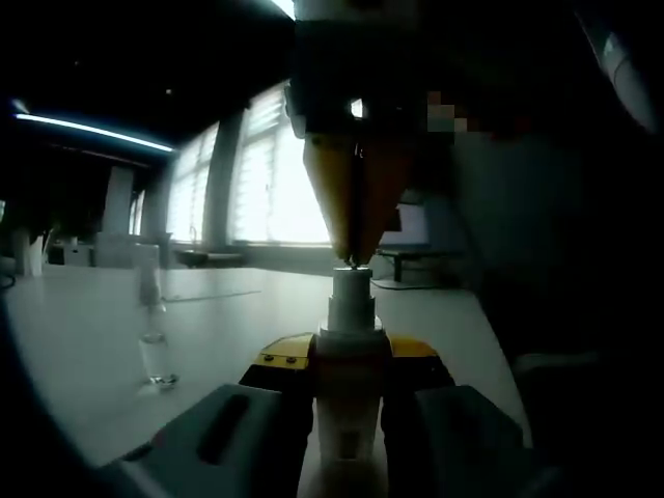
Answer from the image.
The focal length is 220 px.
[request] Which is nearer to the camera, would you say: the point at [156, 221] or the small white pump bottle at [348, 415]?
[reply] the small white pump bottle at [348, 415]
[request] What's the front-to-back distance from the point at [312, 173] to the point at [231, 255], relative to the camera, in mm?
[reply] roughly 1734 millimeters
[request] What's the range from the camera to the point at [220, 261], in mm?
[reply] roughly 1668 millimeters
